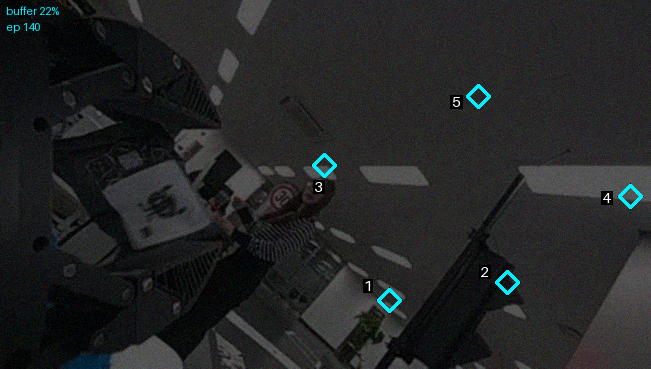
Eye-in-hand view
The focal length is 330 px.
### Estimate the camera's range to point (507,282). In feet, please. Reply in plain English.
Measured from the camera, point (507,282) is 5.9 feet away.

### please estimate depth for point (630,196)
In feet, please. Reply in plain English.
Point (630,196) sits 6.3 feet from the camera.

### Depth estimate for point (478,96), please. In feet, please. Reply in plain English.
Point (478,96) has a depth from the camera of 7.7 feet.

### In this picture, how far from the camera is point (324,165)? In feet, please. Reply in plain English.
Along the camera's viewing axis, point (324,165) is 17.7 feet out.

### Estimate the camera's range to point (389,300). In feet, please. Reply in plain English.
Relative to the camera, point (389,300) sits at a depth of 26.3 feet.

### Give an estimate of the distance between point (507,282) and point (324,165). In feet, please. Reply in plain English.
From point (507,282) to point (324,165) it is 12.5 feet.

